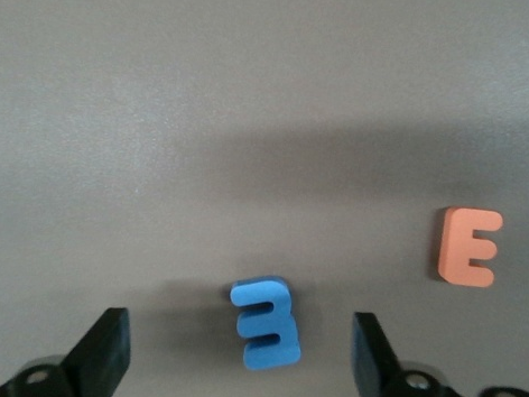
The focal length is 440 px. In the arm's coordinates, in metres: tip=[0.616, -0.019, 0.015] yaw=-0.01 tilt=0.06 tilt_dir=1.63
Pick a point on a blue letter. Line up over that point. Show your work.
Blue letter: pixel (267, 323)
Spot straight below the gripper: (243, 322)
Error right in the image ≈ 0.010 m
Error up in the image ≈ 0.000 m
Image right, in the arm's axes = (cos(yaw), sin(yaw)) = (cos(-0.01), sin(-0.01)) = (1.000, -0.010)
Image up, in the arm's axes = (-sin(yaw), cos(yaw)) = (0.010, 1.000)
Move = error right × image right + error up × image up = 0.010 × (1.000, -0.010) + 0.000 × (0.010, 1.000) = (0.010, 0.000) m
Goal = tip + move = (0.616, -0.019) + (0.010, 0.000) = (0.626, -0.019) m
Distance to move = √(0.010² + 0.000²) = 0.010 m
Lined up before the move (within 0.02 m)? 0.010 < 0.02, so yes
